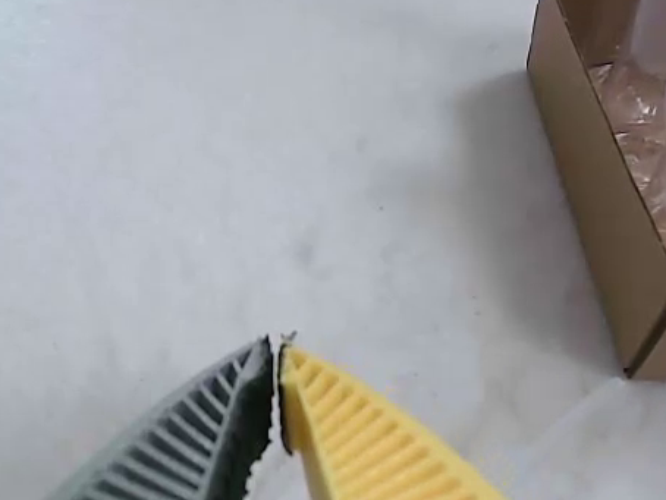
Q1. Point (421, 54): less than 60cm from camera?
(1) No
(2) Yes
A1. 2

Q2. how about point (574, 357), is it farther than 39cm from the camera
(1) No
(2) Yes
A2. 1

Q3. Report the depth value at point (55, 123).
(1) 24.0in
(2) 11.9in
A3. 2

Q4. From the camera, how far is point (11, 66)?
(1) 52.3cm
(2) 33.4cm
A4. 2

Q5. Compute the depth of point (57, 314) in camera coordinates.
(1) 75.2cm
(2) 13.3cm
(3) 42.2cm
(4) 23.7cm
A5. 4

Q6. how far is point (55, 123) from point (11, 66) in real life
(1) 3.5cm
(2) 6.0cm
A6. 2

